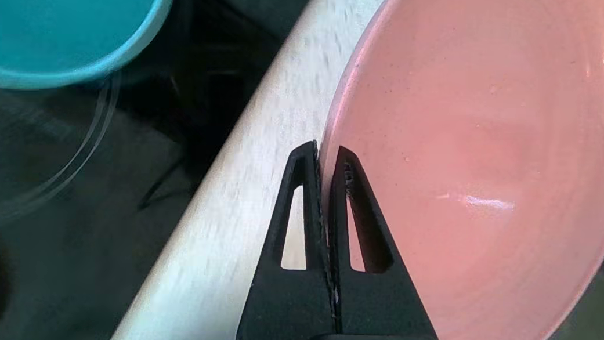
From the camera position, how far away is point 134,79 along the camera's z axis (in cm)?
21.8

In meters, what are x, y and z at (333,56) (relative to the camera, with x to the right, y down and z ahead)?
(0.020, -0.074, 0.248)

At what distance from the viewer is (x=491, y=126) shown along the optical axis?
0.20 m

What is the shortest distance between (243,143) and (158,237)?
0.268ft

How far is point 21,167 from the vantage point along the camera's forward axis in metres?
0.21

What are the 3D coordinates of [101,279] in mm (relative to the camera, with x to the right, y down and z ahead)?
(-127, 70, 230)

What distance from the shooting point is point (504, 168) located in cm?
21.4

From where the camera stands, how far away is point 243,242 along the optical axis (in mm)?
249

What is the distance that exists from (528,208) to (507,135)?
0.05 m

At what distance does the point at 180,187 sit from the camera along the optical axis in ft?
0.77

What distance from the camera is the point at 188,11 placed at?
0.22 m

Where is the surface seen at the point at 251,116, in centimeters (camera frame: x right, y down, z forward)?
(-3.2, -3.4, 23.8)

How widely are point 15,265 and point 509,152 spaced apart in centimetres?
29.5

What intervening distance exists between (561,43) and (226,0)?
0.604ft

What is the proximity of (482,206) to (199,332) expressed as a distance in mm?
191

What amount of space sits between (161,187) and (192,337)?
0.332 feet

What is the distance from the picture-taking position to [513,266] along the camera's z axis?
22.4 centimetres

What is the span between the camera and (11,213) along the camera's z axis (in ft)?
0.69
